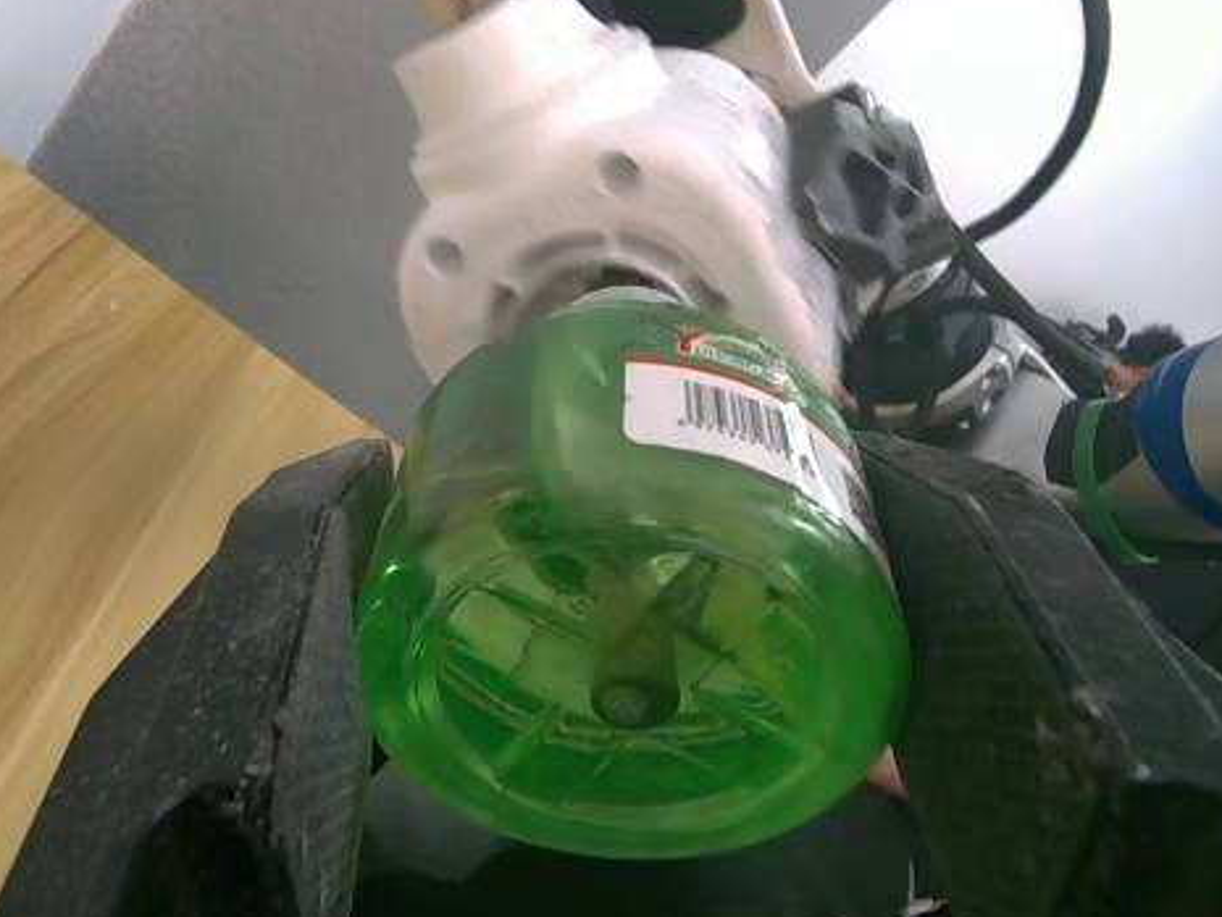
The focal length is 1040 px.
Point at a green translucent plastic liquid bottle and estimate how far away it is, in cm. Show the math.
Location: (632, 634)
Edge pixels: (540, 322), (687, 851)
Size in the image = √((687 - 540)² + (851 - 322)²) = 549 px
Real size ≈ 4.6 cm
Distance = focal length · real size / size in the image = 1040 · 4.6 / 549 = 8.7 cm
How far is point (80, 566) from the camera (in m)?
0.350
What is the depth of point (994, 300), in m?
0.287
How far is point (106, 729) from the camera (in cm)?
6.2
